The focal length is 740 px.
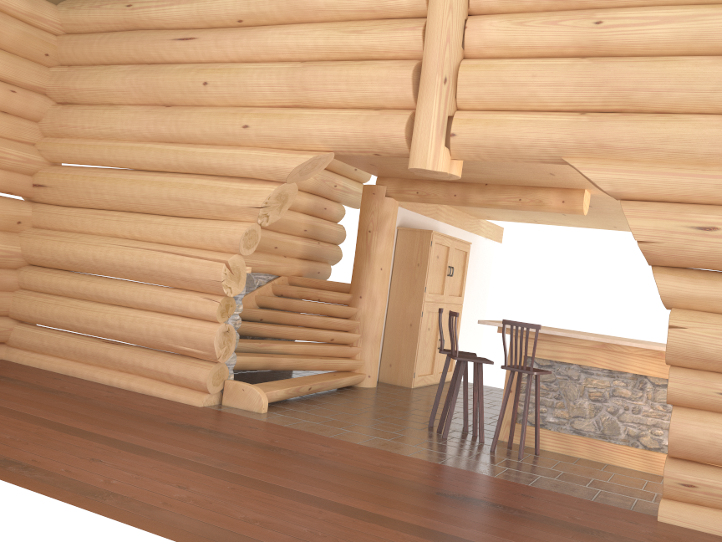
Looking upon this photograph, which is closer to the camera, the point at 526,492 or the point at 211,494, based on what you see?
the point at 211,494

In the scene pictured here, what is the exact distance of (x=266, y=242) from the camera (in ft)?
34.2

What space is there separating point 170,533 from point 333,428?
3.46 metres

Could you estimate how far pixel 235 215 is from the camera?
26.0 feet

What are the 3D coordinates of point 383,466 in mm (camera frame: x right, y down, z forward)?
(194, 1639, 6215)

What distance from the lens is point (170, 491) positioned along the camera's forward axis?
4847 millimetres

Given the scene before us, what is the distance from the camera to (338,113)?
23.9 feet

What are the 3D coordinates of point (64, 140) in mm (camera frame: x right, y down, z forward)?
(-3587, -1574, 9040)

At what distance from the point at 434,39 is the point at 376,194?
13.4ft

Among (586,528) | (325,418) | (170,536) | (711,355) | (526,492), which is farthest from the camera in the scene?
(325,418)

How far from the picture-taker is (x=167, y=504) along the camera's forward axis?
458 centimetres

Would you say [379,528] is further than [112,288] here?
No

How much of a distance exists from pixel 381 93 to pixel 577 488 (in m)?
4.00

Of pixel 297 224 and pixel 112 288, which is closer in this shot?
pixel 112 288

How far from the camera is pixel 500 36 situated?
6.62 meters

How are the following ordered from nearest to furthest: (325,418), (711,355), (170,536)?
(170,536) < (711,355) < (325,418)

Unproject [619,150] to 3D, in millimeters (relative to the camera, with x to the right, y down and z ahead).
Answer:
(2121, -990, 6051)

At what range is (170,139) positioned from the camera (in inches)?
326

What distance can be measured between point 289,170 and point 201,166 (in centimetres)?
115

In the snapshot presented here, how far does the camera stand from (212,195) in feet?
26.1

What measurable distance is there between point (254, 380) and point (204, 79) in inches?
158

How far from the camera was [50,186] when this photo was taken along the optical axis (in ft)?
29.8

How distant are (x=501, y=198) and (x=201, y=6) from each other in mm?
4458
